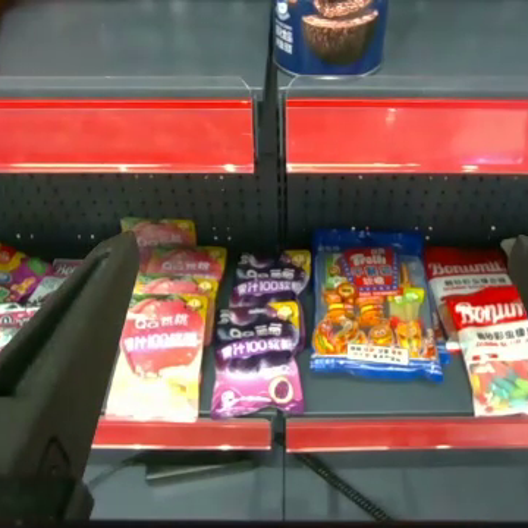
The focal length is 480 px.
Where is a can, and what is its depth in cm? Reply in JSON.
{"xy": [329, 30], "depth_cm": 25.1}
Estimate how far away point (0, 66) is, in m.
0.289
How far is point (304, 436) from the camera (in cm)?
57.4
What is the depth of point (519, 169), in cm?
27.4
